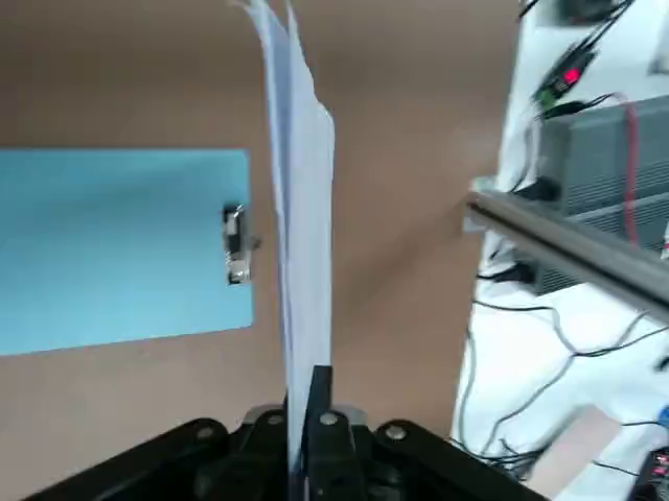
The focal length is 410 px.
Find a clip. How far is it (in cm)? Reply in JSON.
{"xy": [237, 259], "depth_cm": 46.5}
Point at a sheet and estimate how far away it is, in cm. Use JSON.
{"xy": [304, 220], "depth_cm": 10.3}
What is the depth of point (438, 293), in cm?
58.1
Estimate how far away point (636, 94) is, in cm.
54.1
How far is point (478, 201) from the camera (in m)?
0.524
